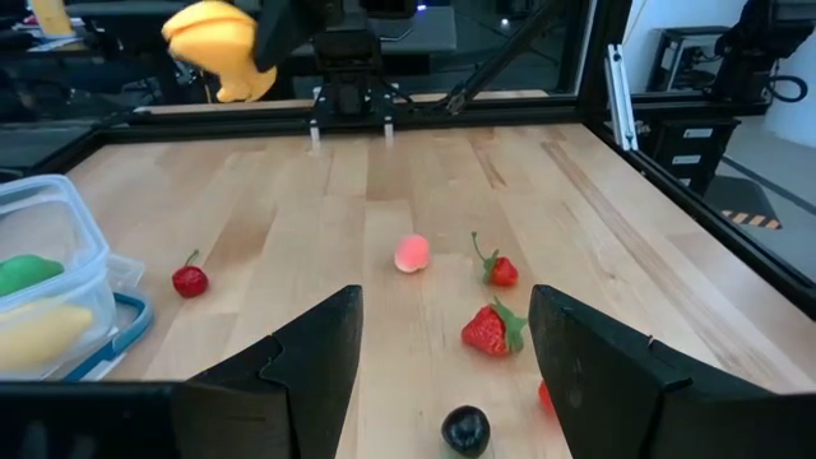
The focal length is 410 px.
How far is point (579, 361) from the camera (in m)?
0.080
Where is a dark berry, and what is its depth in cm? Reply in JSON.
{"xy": [466, 429], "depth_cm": 21.4}
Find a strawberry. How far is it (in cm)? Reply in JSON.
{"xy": [488, 328], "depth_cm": 26.5}
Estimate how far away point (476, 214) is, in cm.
42.2
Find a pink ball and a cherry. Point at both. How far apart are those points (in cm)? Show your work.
Pink ball: pixel (413, 253), depth ≈ 34.0 cm
Cherry: pixel (191, 279), depth ≈ 32.3 cm
Difference across the image ≈ 17.6 cm
Depth difference = 34.0 − 32.3 = 1.7 cm
Total distance = √(difference across the image² + depth difference²) = √(17.6² + 1.7²) = 17.7 cm
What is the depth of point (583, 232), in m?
0.393
